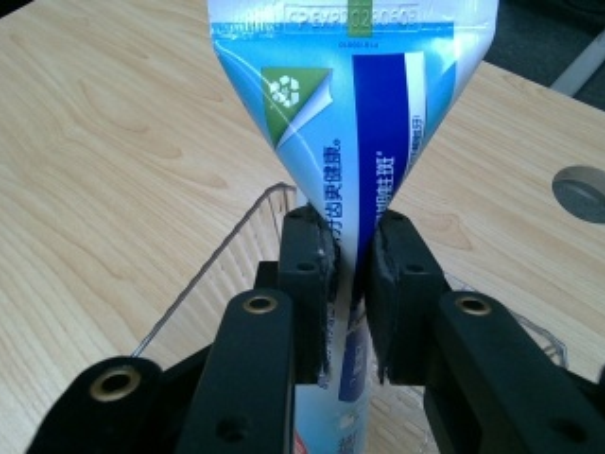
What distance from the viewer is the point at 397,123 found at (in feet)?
0.27

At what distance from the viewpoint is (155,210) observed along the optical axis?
29.0 cm

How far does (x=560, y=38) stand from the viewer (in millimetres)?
1325

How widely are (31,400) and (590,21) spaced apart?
5.842 feet

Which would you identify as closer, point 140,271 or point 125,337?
point 125,337

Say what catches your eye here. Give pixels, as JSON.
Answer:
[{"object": "clear plastic cup", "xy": [222, 256]}]

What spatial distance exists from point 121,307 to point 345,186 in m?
0.21

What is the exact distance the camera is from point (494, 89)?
1.104 feet

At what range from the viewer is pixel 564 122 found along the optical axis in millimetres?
315

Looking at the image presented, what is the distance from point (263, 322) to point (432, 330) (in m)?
0.03

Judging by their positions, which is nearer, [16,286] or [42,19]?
[16,286]

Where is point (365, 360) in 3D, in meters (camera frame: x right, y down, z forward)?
(0.018, 0.038, 0.115)

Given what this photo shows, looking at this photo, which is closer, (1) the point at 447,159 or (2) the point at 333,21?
(2) the point at 333,21

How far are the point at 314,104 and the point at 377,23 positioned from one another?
0.02 meters

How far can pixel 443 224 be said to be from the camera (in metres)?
0.27

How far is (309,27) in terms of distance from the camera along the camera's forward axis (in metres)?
0.08

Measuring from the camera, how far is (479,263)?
257mm

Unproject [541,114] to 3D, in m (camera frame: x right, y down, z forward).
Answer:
(0.189, -0.089, 0.320)
